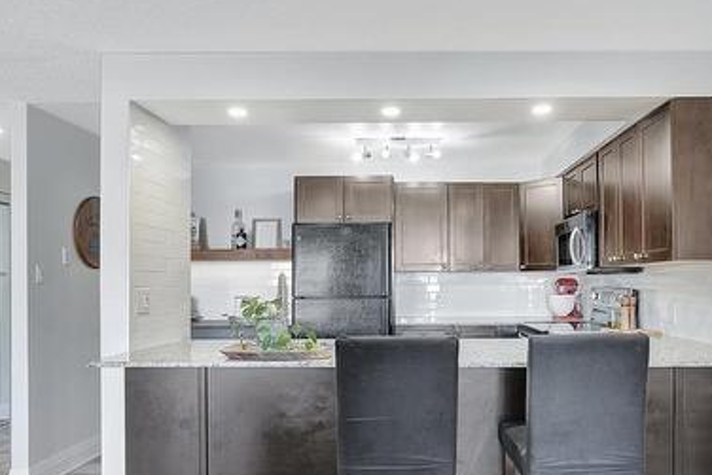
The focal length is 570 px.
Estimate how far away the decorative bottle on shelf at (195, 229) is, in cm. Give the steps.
Opposite edges: (194, 211), (195, 251)
Real size ≈ 36.6 cm
Size in the image = √((195 - 194)² + (251 - 211)²) = 40 px
Distance from the camera = focal length · real size / size in the image = 570 · 36.6 / 40 = 521.5 cm
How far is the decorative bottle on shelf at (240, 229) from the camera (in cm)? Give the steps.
Opposite edges: (239, 208), (239, 249)
Real size ≈ 37.9 cm
Size in the image = 249 - 208 = 41 px
Distance from the camera = focal length · real size / size in the image = 570 · 37.9 / 41 = 526.9 cm
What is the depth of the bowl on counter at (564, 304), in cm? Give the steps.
Opposite edges: (548, 306), (576, 306)
Real size ≈ 24.0 cm
Size in the image = 576 - 548 = 28 px
Distance from the camera = focal length · real size / size in the image = 570 · 24.0 / 28 = 488.6 cm
